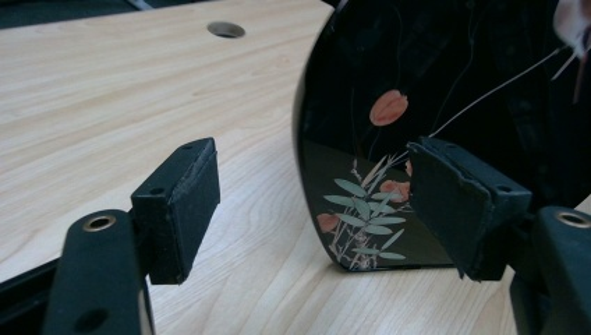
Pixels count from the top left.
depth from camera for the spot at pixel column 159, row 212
71 mm from the camera.
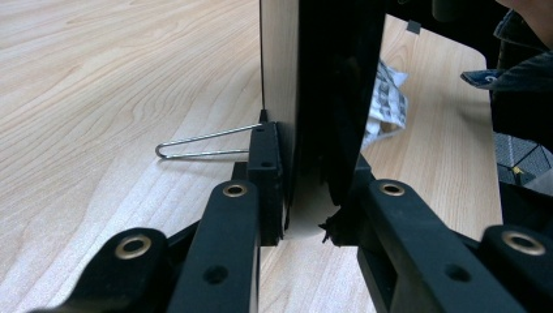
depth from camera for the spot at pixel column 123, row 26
285 mm from the camera.
